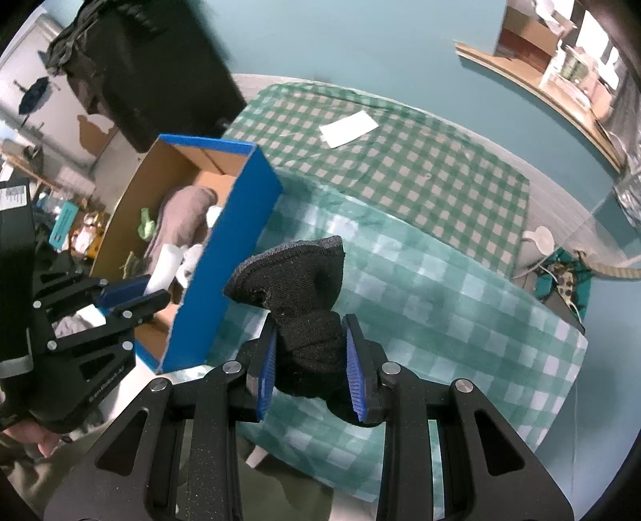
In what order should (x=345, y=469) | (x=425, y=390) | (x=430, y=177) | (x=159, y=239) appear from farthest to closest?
(x=430, y=177) > (x=159, y=239) > (x=345, y=469) > (x=425, y=390)

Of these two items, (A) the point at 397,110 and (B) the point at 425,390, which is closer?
(B) the point at 425,390

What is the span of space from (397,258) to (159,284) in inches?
11.13

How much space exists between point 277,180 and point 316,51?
0.704 metres

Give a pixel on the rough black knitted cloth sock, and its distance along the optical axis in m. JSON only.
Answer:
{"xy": [309, 289], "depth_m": 0.106}

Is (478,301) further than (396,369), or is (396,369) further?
(478,301)

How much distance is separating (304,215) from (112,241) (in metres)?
0.332

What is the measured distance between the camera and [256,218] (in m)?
0.338

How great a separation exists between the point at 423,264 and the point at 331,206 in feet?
0.511

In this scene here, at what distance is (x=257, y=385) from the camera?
0.071 meters

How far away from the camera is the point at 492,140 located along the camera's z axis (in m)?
0.602

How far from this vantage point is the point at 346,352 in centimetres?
10.0

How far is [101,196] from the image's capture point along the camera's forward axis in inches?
62.69

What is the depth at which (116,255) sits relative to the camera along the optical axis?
337mm

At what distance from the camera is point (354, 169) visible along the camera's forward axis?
0.728 m

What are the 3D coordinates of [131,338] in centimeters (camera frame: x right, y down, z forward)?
(-11.3, 5.0, 12.0)

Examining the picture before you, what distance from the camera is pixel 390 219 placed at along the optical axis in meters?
0.335

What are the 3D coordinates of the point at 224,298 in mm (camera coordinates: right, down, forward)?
(-121, 56, 332)
